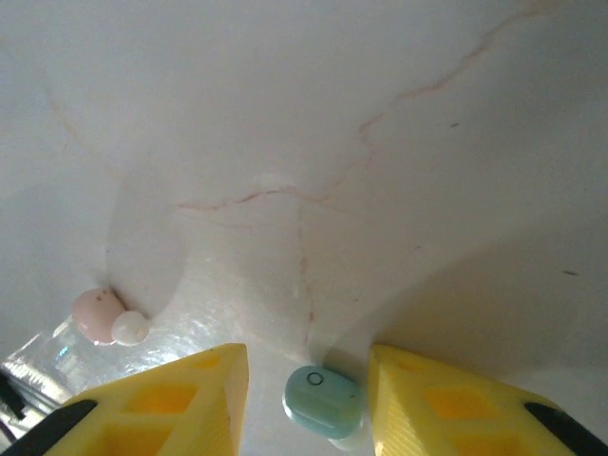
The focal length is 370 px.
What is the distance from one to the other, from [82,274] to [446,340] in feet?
0.437

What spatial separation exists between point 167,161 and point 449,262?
0.067 metres

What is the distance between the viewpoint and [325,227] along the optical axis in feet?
0.255

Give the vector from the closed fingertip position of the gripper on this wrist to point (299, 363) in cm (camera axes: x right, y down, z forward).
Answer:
(-0.2, 0.5, 1.4)

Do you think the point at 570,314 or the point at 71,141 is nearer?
the point at 570,314

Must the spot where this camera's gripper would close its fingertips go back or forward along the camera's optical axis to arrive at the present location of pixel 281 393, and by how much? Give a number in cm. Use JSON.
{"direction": "forward", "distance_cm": 2.7}

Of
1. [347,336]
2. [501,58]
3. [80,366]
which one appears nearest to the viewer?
[501,58]

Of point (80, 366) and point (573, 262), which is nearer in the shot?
point (573, 262)

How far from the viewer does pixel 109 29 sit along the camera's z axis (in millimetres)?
76

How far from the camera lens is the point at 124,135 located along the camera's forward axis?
0.299 ft

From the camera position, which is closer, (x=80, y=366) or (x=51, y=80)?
(x=51, y=80)

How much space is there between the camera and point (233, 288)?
0.103 m

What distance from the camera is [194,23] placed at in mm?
67

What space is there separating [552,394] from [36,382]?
1.109 feet

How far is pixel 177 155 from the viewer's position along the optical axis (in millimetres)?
86

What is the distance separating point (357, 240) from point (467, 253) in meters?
0.021

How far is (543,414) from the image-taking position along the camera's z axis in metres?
0.060

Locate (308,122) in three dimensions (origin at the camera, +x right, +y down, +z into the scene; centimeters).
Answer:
(0.1, -1.9, 6.7)

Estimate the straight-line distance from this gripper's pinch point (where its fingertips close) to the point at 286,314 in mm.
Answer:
13

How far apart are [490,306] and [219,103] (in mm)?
65

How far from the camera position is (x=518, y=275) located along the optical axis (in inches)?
2.52

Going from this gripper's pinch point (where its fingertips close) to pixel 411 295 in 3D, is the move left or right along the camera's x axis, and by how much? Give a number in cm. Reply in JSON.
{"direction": "right", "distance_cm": 2.1}

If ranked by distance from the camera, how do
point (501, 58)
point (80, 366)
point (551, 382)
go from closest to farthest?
point (501, 58), point (551, 382), point (80, 366)

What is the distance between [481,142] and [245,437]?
0.490ft

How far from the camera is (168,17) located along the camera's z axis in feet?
0.226

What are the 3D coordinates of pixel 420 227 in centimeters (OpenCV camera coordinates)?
(2.2, 0.0, 6.8)

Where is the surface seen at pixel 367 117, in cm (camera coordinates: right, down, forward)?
(1.1, -1.8, 6.2)
